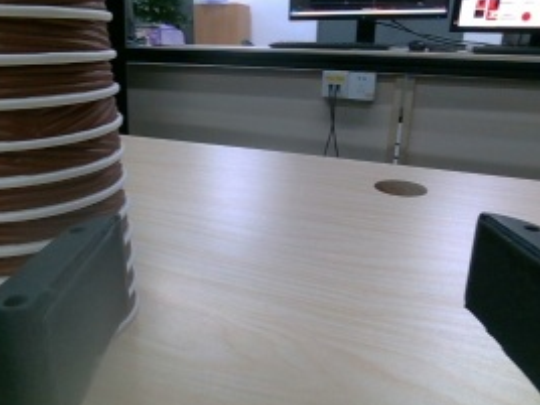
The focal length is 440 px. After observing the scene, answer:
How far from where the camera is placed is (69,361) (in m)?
0.071

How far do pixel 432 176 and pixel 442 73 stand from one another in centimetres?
90.4

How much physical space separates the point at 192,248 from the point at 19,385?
9.20 inches

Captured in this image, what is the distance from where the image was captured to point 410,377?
18.8cm

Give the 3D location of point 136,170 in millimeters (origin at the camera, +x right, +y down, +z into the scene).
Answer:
(-145, -35, 471)

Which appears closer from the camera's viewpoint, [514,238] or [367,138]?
[514,238]

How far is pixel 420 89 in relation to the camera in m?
1.350

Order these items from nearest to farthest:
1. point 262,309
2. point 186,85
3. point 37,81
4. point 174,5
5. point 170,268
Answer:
point 37,81 → point 262,309 → point 170,268 → point 186,85 → point 174,5

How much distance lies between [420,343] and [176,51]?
1.503 metres

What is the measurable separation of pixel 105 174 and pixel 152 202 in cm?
19.5

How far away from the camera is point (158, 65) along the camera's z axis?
1.640 metres

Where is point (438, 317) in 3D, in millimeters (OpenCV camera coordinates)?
(87, 60, 229)

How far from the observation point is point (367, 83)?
138.0cm

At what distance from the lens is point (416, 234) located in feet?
1.068

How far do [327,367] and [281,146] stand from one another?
141.0 cm

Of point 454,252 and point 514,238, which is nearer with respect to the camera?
point 514,238

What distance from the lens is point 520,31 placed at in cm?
146.2

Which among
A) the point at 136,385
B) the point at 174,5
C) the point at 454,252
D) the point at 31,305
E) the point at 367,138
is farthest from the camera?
the point at 174,5

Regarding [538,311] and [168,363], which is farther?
[168,363]

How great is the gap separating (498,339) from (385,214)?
0.277 metres

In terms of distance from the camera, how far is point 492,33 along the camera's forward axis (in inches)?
58.98

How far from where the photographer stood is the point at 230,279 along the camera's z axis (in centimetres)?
26.3

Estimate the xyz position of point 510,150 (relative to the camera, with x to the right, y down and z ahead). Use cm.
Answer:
(70.6, -15.3, 129.9)
